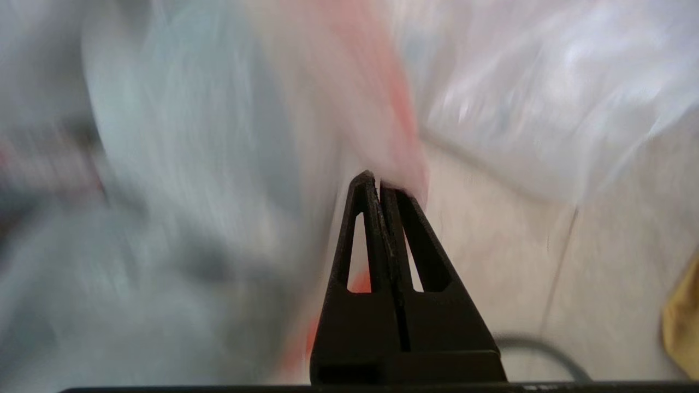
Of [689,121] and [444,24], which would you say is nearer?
[444,24]

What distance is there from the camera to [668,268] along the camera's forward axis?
425mm

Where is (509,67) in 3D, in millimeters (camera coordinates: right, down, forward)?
(131, -105, 283)

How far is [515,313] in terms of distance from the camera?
412 millimetres

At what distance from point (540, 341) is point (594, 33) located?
1.129 ft

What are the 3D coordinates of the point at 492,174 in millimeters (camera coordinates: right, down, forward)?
(157, -25, 382)

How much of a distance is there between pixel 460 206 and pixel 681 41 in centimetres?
22.2

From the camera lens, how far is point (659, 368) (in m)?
0.444

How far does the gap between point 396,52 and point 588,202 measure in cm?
28.9

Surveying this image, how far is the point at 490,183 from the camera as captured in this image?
384mm

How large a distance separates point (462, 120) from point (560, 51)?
9.0cm

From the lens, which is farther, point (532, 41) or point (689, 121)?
point (689, 121)

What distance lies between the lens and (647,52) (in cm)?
26.5

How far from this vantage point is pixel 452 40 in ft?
0.927

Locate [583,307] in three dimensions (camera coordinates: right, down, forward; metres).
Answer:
(0.286, 0.136, 0.421)

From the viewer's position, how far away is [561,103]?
0.929 feet

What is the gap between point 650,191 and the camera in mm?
406

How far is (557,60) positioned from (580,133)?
64 mm

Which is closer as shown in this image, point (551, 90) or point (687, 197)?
point (551, 90)

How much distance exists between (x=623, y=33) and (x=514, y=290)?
0.276 m

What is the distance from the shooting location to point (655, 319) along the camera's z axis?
0.434 metres
